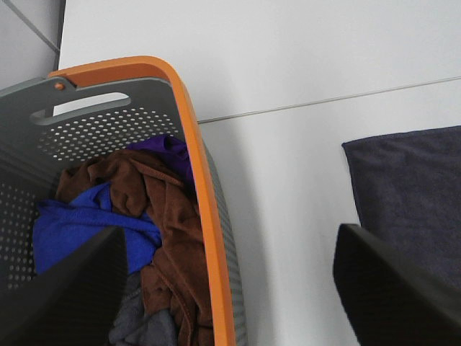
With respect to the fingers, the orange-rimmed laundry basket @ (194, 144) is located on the left.
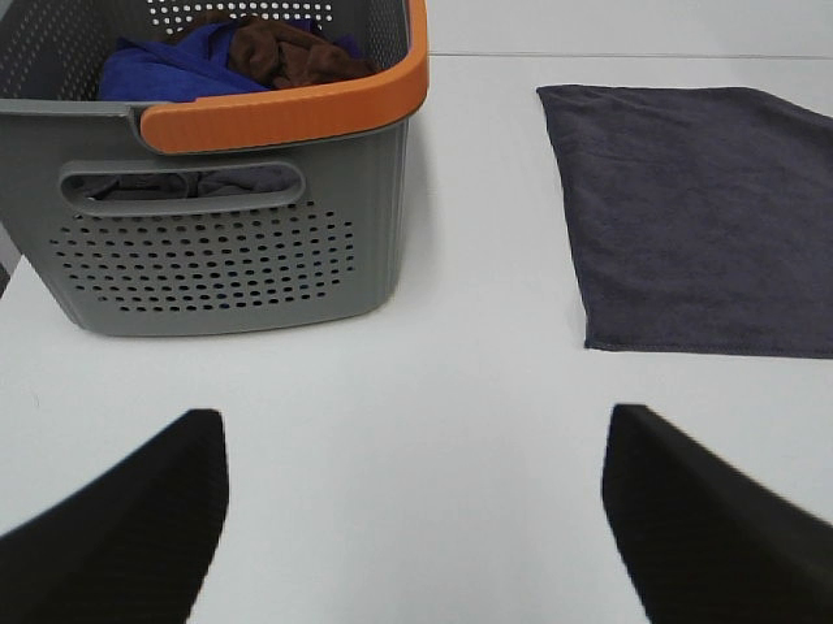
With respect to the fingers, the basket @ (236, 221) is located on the left.
